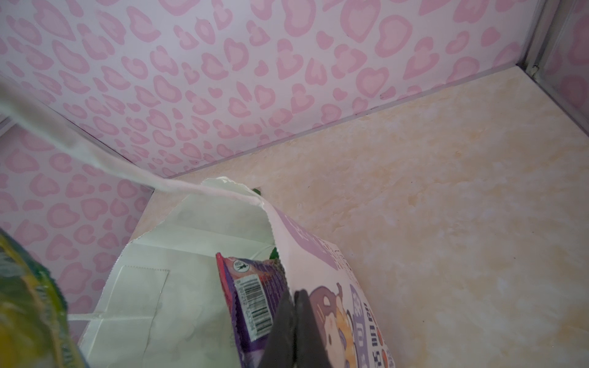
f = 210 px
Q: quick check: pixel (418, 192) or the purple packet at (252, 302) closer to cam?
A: the purple packet at (252, 302)
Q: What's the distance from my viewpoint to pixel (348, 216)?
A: approx. 15.7 in
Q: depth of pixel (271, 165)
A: approx. 22.9 in
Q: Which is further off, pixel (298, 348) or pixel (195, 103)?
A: pixel (195, 103)
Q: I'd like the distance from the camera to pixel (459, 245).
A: approx. 11.8 in
